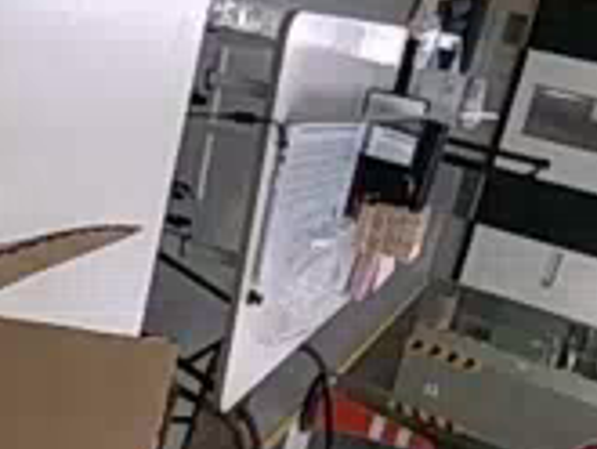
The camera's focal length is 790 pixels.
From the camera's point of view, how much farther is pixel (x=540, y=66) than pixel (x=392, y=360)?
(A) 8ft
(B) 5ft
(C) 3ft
(B)

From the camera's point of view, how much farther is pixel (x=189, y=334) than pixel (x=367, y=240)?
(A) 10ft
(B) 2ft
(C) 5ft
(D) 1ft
(C)

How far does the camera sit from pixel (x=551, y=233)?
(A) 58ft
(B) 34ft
(B)

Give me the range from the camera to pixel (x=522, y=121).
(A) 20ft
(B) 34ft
(B)

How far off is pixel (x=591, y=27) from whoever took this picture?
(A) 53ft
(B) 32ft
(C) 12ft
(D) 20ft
(B)

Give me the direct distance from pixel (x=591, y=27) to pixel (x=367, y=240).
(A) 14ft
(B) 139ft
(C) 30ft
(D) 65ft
(C)

